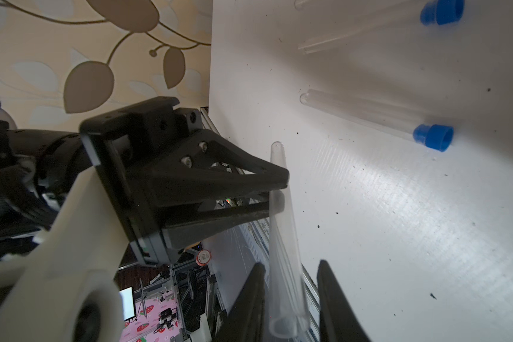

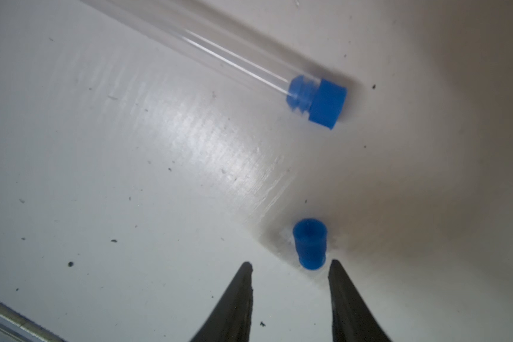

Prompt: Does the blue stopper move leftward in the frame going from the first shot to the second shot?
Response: Yes

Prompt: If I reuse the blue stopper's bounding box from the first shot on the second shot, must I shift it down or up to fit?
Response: Down

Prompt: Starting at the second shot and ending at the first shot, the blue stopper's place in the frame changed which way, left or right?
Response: Right

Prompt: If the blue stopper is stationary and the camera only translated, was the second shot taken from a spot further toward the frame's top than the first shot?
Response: Yes

